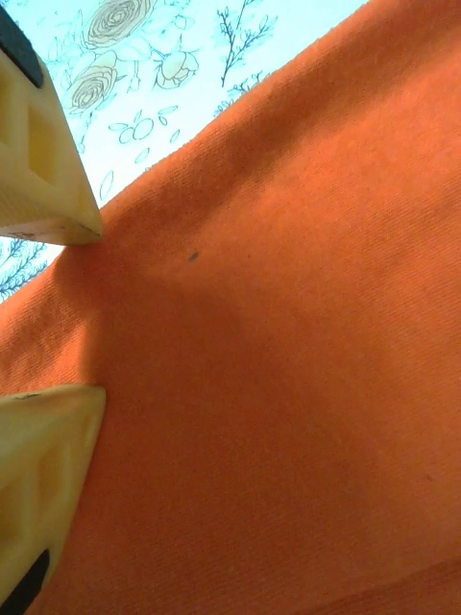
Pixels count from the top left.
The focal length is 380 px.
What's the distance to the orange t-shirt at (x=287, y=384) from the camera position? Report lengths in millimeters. Depth: 74 mm.
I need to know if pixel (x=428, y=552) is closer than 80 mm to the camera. yes
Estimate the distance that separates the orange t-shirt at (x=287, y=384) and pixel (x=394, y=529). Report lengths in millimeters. Looks like 30 mm.
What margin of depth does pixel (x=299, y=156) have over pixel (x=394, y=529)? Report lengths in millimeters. by 31 mm
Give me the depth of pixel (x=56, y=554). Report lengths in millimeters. Pixel (x=56, y=554) sits about 65 mm away.
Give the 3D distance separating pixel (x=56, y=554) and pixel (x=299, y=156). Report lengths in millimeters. 97 mm or so.
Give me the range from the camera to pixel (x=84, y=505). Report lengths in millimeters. It's about 78 mm away.
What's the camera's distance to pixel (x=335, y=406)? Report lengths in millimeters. About 70 mm from the camera.
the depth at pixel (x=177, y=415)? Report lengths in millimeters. Somewhere near 79 mm.
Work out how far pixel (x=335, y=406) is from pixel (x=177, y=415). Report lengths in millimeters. I'd say 32 mm.
